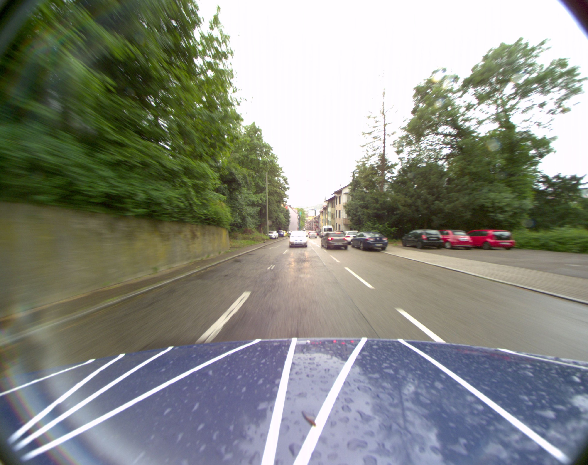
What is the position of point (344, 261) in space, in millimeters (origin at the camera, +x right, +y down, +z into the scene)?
(2613, 1411, 10910)

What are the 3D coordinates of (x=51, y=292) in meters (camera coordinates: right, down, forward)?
(-5.34, 1.27, 4.52)

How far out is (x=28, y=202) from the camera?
14.1ft

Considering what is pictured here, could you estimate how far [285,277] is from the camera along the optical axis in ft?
24.4

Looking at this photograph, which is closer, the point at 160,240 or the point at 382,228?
the point at 160,240

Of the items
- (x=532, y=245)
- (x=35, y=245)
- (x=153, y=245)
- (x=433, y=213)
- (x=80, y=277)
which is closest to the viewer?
(x=35, y=245)

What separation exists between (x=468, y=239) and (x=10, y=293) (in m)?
21.1

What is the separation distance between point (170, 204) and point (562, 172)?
36130 mm

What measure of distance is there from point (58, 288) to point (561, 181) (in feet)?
123

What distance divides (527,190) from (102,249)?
1256 inches

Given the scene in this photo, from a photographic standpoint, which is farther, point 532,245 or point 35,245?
point 532,245

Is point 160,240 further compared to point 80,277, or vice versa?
point 160,240

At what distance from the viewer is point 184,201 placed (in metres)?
8.66

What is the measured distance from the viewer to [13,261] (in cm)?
396

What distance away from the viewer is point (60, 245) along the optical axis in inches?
186

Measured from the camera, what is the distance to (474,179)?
22.0m

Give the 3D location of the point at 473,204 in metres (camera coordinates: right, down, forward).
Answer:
(15.65, -2.66, 18.09)

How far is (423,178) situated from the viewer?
761 inches

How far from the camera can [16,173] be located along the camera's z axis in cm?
381

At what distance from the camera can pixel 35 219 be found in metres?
4.30

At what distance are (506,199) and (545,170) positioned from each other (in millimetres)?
9745

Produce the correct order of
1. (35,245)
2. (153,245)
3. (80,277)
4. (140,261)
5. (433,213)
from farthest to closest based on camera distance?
1. (433,213)
2. (153,245)
3. (140,261)
4. (80,277)
5. (35,245)

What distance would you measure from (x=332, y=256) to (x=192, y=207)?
8298 millimetres
